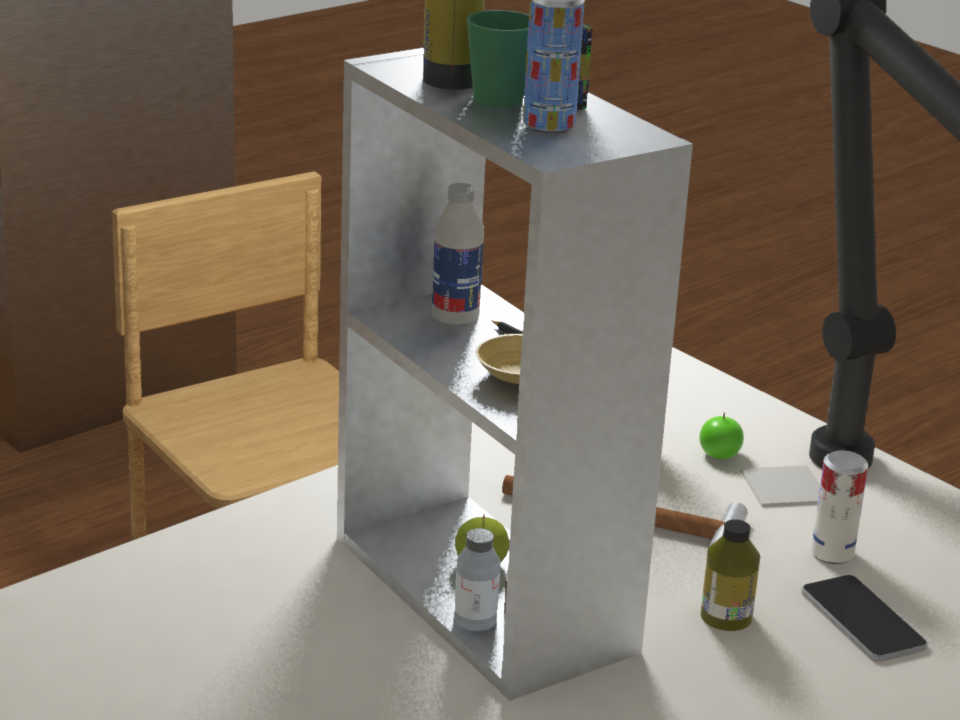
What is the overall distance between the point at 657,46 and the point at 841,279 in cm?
501.9

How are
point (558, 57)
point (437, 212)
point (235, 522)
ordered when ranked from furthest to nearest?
point (235, 522) → point (437, 212) → point (558, 57)

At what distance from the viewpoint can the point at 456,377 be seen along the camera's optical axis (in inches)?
82.42

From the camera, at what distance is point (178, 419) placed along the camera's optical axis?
11.827 feet

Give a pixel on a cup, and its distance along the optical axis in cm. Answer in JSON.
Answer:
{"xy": [498, 56], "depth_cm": 196.2}

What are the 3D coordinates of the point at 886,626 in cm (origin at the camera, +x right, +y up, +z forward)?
(47.0, -30.8, 224.7)

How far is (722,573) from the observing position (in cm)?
220.9

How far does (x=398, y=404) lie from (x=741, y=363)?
9.048ft

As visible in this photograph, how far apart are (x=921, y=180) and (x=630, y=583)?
436.2 centimetres

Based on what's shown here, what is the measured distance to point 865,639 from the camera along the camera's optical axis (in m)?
2.222

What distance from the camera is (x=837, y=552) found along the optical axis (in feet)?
7.769

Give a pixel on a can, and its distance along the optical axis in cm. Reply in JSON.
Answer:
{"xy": [839, 507], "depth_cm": 234.0}

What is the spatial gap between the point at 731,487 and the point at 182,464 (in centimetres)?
125.8

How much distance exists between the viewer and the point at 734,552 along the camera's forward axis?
2.204m

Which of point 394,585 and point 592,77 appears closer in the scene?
point 394,585

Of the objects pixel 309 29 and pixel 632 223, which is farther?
pixel 309 29

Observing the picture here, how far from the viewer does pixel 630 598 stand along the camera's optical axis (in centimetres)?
214.2

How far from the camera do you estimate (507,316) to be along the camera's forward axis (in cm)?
223.9

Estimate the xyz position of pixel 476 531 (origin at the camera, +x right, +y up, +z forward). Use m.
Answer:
(-0.004, -0.191, 2.164)
